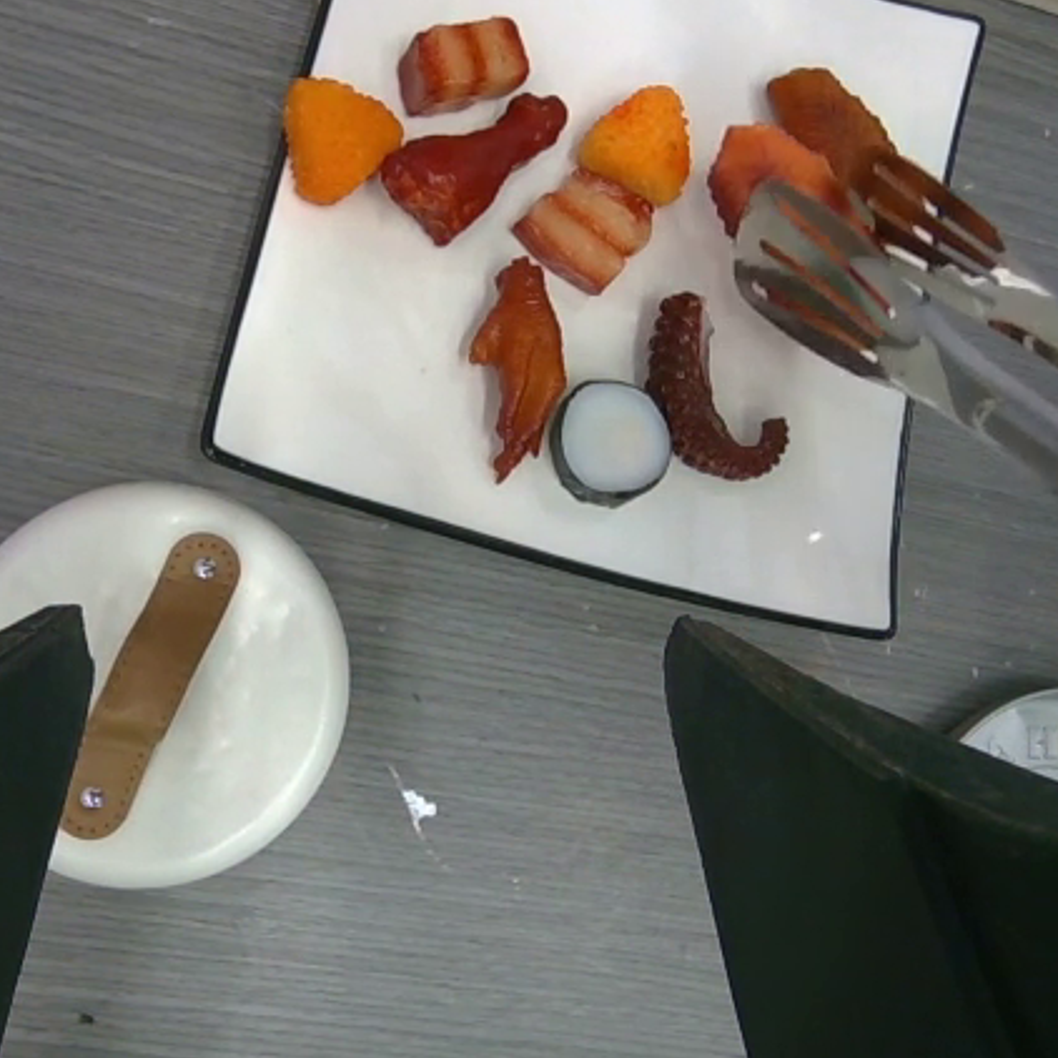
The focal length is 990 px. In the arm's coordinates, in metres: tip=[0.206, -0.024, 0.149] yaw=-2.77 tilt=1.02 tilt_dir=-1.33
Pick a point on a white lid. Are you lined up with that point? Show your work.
White lid: at (244, 745)
Going straight down, the gripper lands at: (289, 636)
Error right in the image ~ -0.011 m
Error up in the image ~ -0.028 m
Image right, in the arm's axes = (cos(yaw), sin(yaw)) = (cos(-2.77), sin(-2.77)) = (-0.932, -0.363)
Image up, in the arm's axes = (-sin(yaw), cos(yaw)) = (0.363, -0.932)
Move = error right * image right + error up * image up = -0.011 * (-0.932, -0.363) + (-0.028) * (0.363, -0.932) = (0.000, 0.030) m
Target = tip + move = (0.206, -0.024) + (0.000, 0.030) = (0.206, 0.006) m
Distance to move = sqrt(0.000**2 + 0.030**2) = 0.030 m
Lined up (within 0.02 m)? 0.030 >= 0.02, so no
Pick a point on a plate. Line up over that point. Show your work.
Plate: at (389, 367)
Going straight down, the gripper lands at: (289, 636)
Error right in the image ~ 0.028 m
Error up in the image ~ 0.078 m
Image right, in the arm's axes = (cos(yaw), sin(yaw)) = (cos(-2.77), sin(-2.77)) = (-0.932, -0.363)
Image up, in the arm's axes = (-sin(yaw), cos(yaw)) = (0.363, -0.932)
Move = error right * image right + error up * image up = 0.028 * (-0.932, -0.363) + 0.078 * (0.363, -0.932) = (0.002, -0.083) m
Target = tip + move = (0.206, -0.024) + (0.002, -0.083) = (0.208, -0.107) m
Distance to move = sqrt(0.002**2 + (-0.083)**2) = 0.083 m
Already lined up (within 0.02 m)? 0.083 >= 0.02, so no
